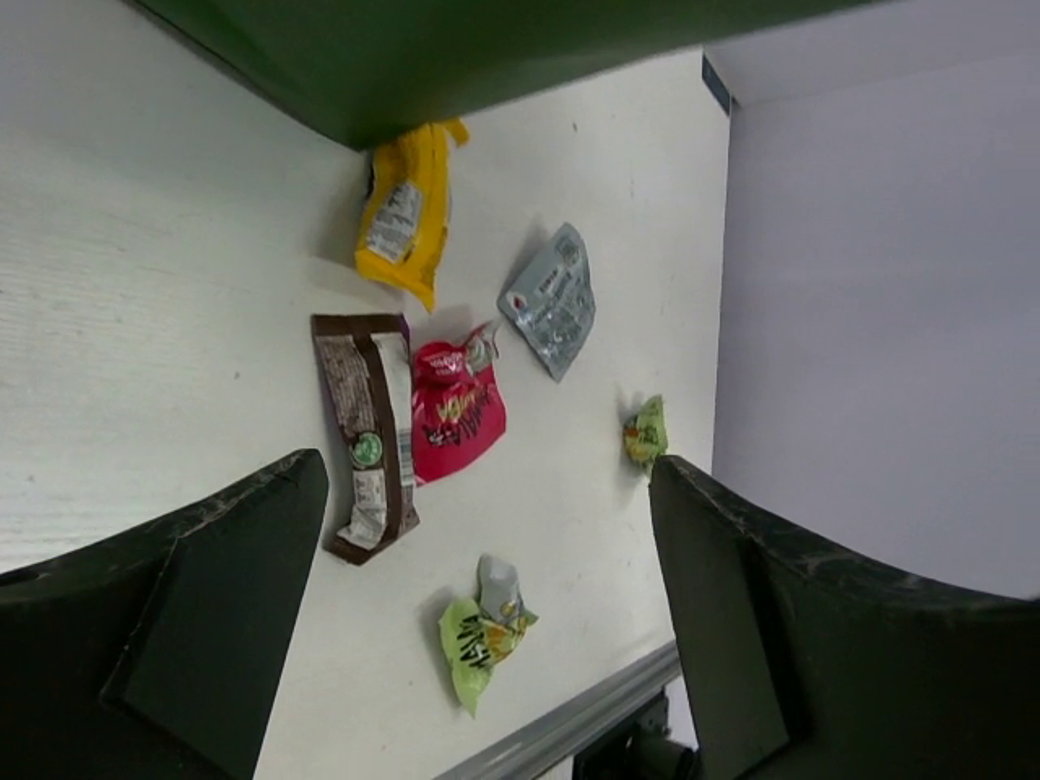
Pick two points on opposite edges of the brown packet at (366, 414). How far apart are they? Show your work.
True size ≈ 12.9 cm
Endpoints: (358, 315), (378, 553)
Size in pixels = √((378 - 358)² + (553 - 315)²) = 239 px
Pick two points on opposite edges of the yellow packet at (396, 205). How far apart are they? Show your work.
True size ≈ 4.2 cm
Endpoints: (369, 200), (447, 215)
Size in pixels = √((447 - 369)² + (215 - 200)²) = 79 px
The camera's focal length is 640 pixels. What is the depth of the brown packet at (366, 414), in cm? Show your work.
Depth = focal length × true size / size in pixels = 640 × 12.9 / 239 = 34.5 cm
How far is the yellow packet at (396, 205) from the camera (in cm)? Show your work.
Depth = focal length × true size / size in pixels = 640 × 4.2 / 79 = 34.0 cm
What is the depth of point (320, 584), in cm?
33.3
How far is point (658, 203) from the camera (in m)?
0.66
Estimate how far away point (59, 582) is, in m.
0.07
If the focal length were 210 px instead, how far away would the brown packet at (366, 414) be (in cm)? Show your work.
Depth = focal length × true size / size in pixels = 210 × 12.9 / 239 = 11.3 cm
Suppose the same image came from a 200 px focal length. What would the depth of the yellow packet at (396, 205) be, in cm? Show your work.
Depth = focal length × true size / size in pixels = 200 × 4.2 / 79 = 10.6 cm
